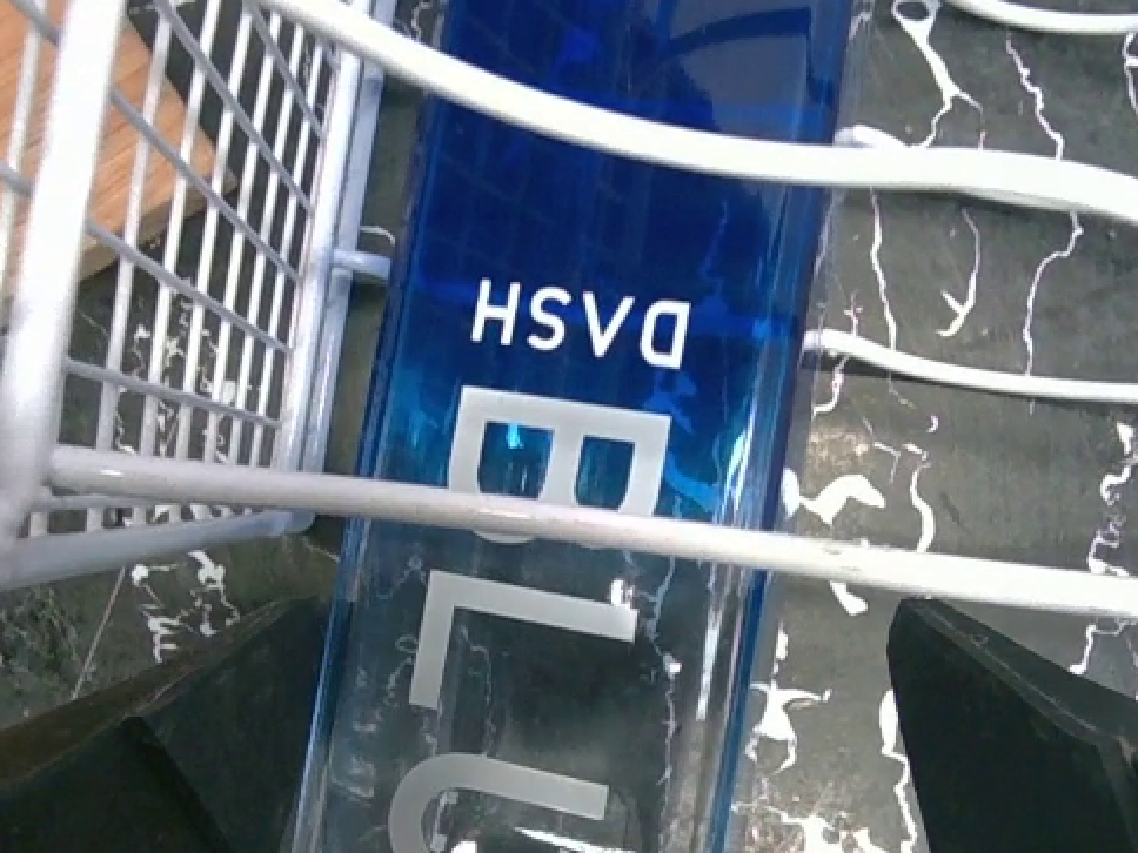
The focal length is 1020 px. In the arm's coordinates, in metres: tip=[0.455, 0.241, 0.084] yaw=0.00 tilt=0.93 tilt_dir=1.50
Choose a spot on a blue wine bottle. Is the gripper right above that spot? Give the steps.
Blue wine bottle: at (511, 835)
Spot straight below the gripper: (607, 617)
Error right in the image: about -0.014 m
Error up in the image: about -0.027 m
Image right, in the arm's axes = (cos(yaw), sin(yaw)) = (cos(0.00), sin(0.00)) = (1.000, 0.000)
Image up, in the arm's axes = (-sin(yaw), cos(yaw)) = (0.000, 1.000)
Move = error right * image right + error up * image up = -0.014 * (1.000, 0.000) + (-0.027) * (0.000, 1.000) = (-0.014, -0.027) m
Goal = tip + move = (0.455, 0.241) + (-0.014, -0.027) = (0.441, 0.214) m
Length of the move = sqrt((-0.014)^2 + (-0.027)^2) = 0.030 m
Lined up (within 0.02 m)? 0.030 >= 0.02, so no
